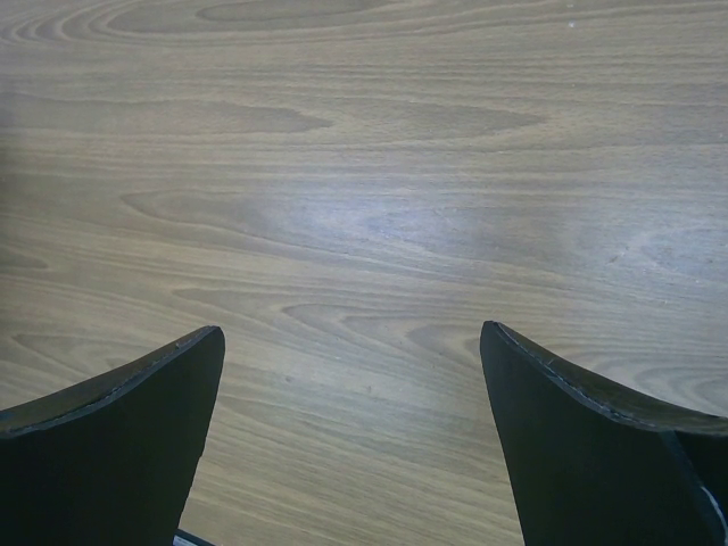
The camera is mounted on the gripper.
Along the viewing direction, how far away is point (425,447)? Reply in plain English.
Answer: Seen from the camera, point (425,447) lies at a depth of 10.8 inches.
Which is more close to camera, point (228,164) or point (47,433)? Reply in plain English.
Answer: Comparing point (228,164) and point (47,433), the smaller distance from the camera belongs to point (47,433).
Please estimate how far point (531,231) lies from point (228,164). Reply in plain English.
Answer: distance from point (531,231) to point (228,164) is roughly 8.5 inches
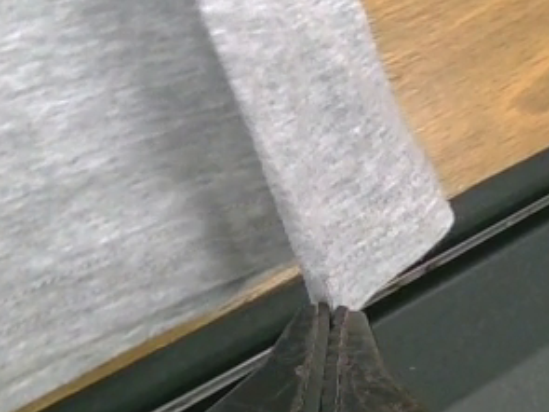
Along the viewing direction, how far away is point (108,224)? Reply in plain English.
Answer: Seen from the camera, point (108,224) lies at a depth of 7.0 inches.
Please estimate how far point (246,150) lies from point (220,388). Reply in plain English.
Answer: distance from point (246,150) to point (220,388) is roughly 2.5 inches
